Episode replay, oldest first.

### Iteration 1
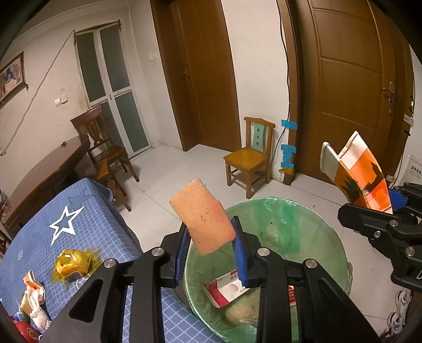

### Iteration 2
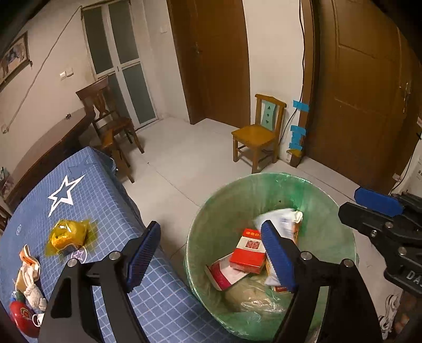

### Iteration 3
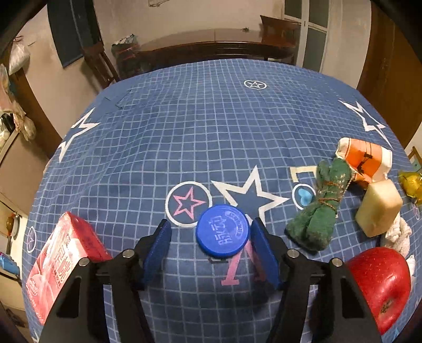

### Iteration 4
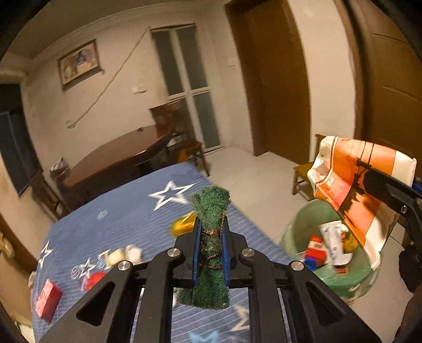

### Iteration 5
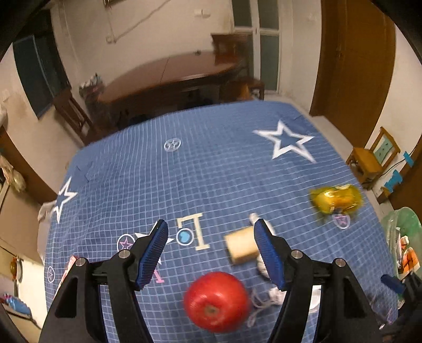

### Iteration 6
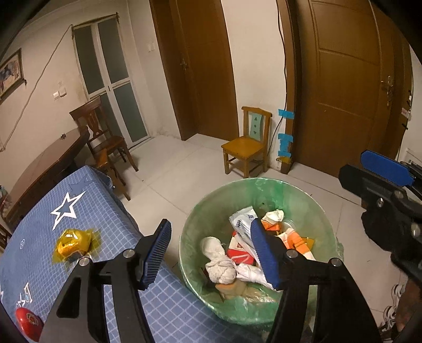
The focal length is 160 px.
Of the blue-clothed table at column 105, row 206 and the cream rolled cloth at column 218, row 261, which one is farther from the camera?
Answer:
The blue-clothed table.
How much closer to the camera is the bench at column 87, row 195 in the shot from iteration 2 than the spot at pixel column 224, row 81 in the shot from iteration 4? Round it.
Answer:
64 inches.
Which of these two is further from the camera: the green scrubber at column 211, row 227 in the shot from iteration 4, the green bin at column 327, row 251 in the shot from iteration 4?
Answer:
The green bin.
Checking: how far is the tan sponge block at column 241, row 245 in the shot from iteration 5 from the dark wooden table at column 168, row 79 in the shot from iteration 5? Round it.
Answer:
32 inches.
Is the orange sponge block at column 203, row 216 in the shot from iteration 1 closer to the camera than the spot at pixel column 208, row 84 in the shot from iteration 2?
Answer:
Yes.
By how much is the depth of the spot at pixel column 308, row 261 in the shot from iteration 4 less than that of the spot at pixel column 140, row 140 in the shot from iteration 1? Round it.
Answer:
70 inches.
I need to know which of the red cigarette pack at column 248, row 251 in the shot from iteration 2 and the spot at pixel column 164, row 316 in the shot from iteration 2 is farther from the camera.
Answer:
The red cigarette pack at column 248, row 251 in the shot from iteration 2.
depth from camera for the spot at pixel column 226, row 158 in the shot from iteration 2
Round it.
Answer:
52 inches.
